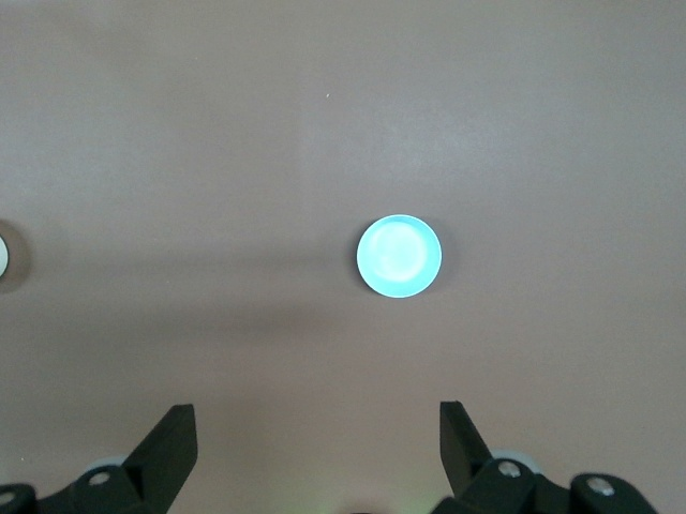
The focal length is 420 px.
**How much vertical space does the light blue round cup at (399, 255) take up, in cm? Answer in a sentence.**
The light blue round cup at (399, 255) rises 2.8 centimetres from the table.

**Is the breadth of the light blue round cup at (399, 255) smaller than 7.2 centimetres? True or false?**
False

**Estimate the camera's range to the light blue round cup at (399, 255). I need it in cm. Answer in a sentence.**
The light blue round cup at (399, 255) has a depth from the camera of 62.7 centimetres.

